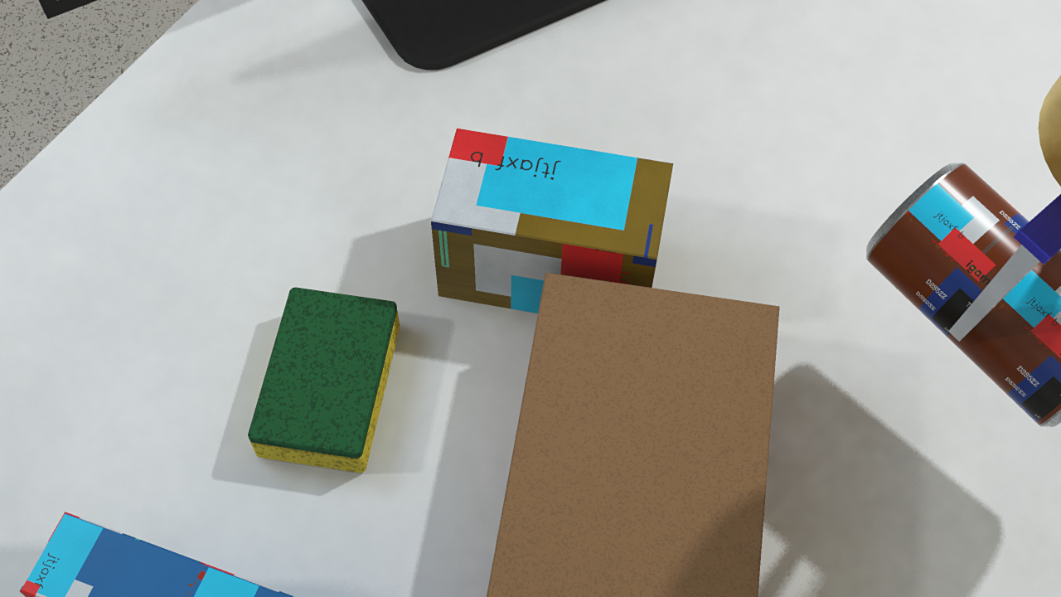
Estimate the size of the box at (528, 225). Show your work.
True size ≈ 12.1 cm
Opposite edges: (433, 210), (658, 247)
Size in pixels = √((658 − 433)² + (247 − 210)²) = 228 px
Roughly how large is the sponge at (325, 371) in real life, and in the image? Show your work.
True size ≈ 9.8 cm
Opposite edges: (304, 463), (344, 294)
Size in pixels = √((344 − 304)² + (463 − 294)²) = 174 px
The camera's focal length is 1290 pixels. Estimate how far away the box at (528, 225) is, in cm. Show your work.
Distance from the camera = focal length × true size / size in pixels = 1290 × 12.1 / 228 = 68.5 cm
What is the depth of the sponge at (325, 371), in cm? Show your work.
Distance from the camera = focal length × true size / size in pixels = 1290 × 9.8 / 174 = 72.7 cm
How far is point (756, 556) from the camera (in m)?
0.61
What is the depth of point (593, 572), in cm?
60.4
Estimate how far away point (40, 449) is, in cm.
70.6
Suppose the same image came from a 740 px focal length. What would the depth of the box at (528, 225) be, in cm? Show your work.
Distance from the camera = focal length × true size / size in pixels = 740 × 12.1 / 228 = 39.3 cm
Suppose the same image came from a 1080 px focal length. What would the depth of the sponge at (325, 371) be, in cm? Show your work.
Distance from the camera = focal length × true size / size in pixels = 1080 × 9.8 / 174 = 60.8 cm
